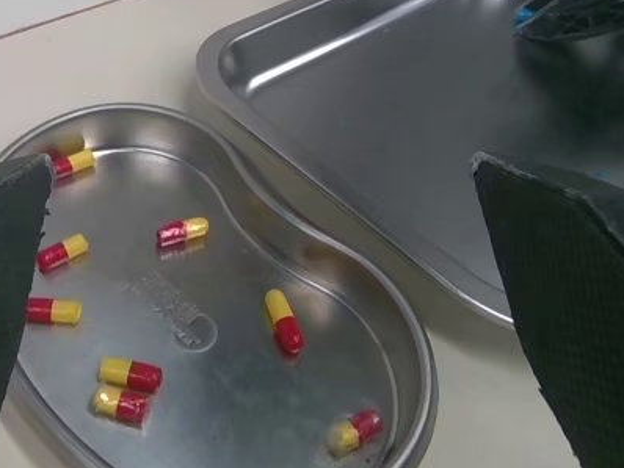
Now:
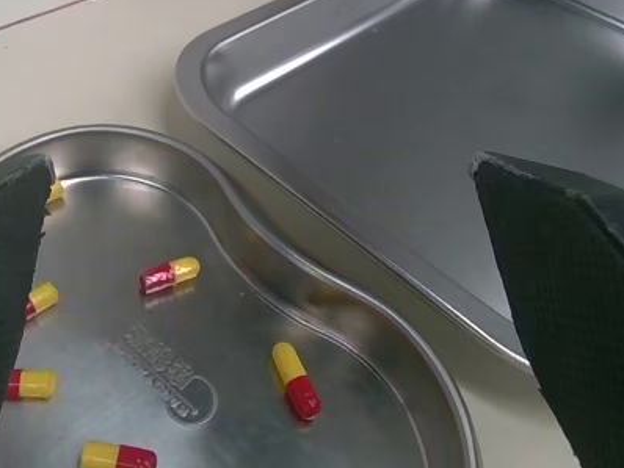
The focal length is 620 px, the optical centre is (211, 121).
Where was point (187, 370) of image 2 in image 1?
[193, 308]
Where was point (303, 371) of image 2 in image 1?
[290, 313]
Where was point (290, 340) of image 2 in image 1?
[282, 288]
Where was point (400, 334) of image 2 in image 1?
[377, 282]
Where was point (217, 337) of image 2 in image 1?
[220, 284]
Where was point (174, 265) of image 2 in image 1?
[186, 223]
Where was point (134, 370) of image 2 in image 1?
[147, 306]
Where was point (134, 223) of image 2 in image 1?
[153, 188]
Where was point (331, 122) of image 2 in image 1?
[337, 110]
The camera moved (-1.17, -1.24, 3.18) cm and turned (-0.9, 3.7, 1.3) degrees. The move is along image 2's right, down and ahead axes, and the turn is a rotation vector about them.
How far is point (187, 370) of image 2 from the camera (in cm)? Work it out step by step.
Match in image 1: (193, 308)
Lens distortion: small
Corrected for the turn = (193, 308) rotated by (0.9, -3.7, -1.3) degrees = (157, 299)
Disparity in y = 299 - 370 = -71 px
Pixels from centre = 299 - 121 = 178 px
Depth = (focal length × move down - pixels from centre × move ahead) / disparity = (620 × (-1.24) - 178 × 3.18) / (-71) = (-768.8 - 566.04) / (-71) = -1334.84 / (-71) = 18.8 cm
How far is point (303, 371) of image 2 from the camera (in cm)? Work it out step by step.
Match in image 1: (290, 313)
Lens distortion: small
Corrected for the turn = (290, 313) rotated by (0.9, -3.7, -1.3) degrees = (253, 300)
Disparity in y = 300 - 371 = -71 px
Pixels from centre = 300 - 121 = 179 px
Depth = (focal length × move down - pixels from centre × move ahead) / disparity = (620 × (-1.24) - 179 × 3.18) / (-71) = (-768.8 - 569.22) / (-71) = -1338.02 / (-71) = 18.8 cm
